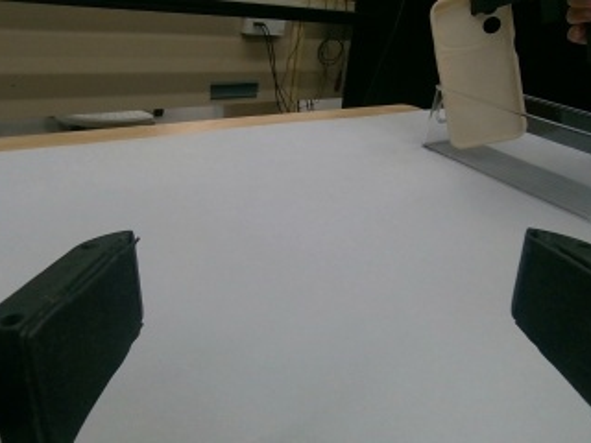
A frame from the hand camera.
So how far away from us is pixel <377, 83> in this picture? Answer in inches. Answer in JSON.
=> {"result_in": 58}
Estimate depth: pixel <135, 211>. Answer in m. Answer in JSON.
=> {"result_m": 0.29}
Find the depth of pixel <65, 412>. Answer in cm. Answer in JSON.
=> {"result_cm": 7}
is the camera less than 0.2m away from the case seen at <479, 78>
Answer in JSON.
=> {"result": false}
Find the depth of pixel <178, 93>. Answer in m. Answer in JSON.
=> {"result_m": 1.47}
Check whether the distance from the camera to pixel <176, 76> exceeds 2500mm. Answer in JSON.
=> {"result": false}
